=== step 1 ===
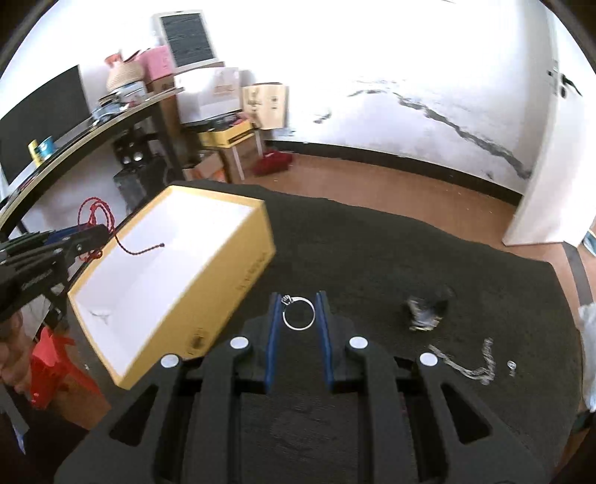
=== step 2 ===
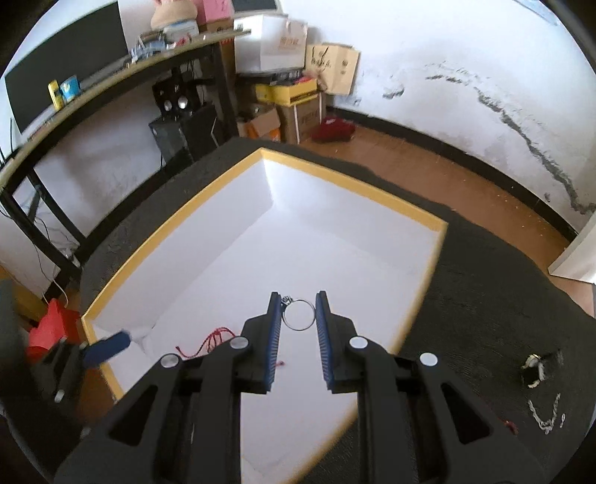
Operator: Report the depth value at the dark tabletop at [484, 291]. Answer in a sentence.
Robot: The dark tabletop at [484, 291] has a depth from the camera of 0.245 m.
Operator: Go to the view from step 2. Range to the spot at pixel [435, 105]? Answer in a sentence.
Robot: The estimated depth of the spot at pixel [435, 105] from the camera is 0.997 m.
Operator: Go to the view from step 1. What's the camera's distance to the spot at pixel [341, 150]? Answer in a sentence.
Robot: The camera sees the spot at pixel [341, 150] at a depth of 1.533 m.
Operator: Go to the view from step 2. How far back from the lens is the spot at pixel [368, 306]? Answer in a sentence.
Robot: The spot at pixel [368, 306] is at a depth of 0.254 m.
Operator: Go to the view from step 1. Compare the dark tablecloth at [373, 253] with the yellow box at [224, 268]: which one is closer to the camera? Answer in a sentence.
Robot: Between the dark tablecloth at [373, 253] and the yellow box at [224, 268], the one closer to the camera is the yellow box.
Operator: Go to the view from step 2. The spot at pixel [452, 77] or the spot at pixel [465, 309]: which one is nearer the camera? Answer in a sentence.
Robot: From the camera's viewpoint, the closer of the spot at pixel [452, 77] and the spot at pixel [465, 309] is the spot at pixel [465, 309].
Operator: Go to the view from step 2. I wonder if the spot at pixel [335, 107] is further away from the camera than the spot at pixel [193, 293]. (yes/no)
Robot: yes
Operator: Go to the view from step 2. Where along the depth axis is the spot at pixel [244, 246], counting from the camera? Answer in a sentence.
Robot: Relative to the camera, the spot at pixel [244, 246] sits at a depth of 0.320 m.
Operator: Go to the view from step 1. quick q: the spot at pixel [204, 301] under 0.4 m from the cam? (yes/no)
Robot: yes
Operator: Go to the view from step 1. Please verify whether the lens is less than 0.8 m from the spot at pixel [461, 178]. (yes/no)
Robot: no
